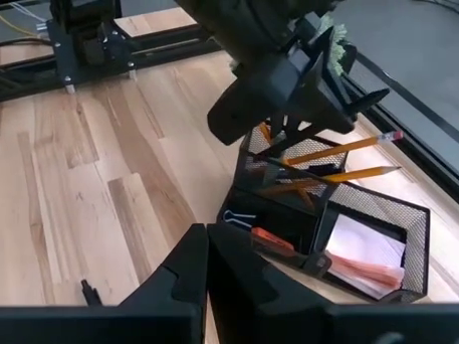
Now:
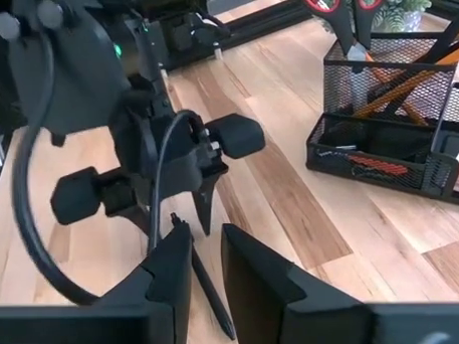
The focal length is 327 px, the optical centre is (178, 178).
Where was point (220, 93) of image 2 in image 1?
[133, 125]
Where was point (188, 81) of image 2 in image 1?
[98, 102]
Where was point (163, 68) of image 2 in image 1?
[70, 84]
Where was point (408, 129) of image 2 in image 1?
[299, 213]
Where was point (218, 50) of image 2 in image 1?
[132, 72]
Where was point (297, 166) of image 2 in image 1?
hidden
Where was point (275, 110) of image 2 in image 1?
[188, 159]
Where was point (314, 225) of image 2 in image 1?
hidden
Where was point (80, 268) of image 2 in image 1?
out of view
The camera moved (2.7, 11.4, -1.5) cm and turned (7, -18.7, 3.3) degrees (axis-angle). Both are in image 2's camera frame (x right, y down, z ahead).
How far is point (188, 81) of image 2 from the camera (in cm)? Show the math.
In image 1: (98, 102)
Lens distortion: small
Without the rotation = (98, 102) rotated by (-7, 18.7, -3.3) degrees = (204, 146)
Parallax in y = 146 − 81 = 65 px
Pixels from centre = 146 − 178 = -32 px
Depth = (focal length × move down − pixels from centre × move ahead) / parallax = (327 × 11.4 − (-32) × (-1.5)) / 65 = (3727.8 − 48) / 65 = 3679.8 / 65 = 56.6 cm
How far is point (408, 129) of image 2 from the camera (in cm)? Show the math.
In image 1: (299, 213)
Lens distortion: small
Without the rotation = (299, 213) rotated by (-7, 18.7, -3.3) degrees = (452, 254)
Parallax in y = 254 − 129 = 125 px
Pixels from centre = 254 − 178 = 76 px
Depth = (focal length × move down − pixels from centre × move ahead) / parallax = (327 × 11.4 − 76 × (-1.5)) / 125 = (3727.8 − (-114)) / 125 = 3841.8 / 125 = 30.7 cm
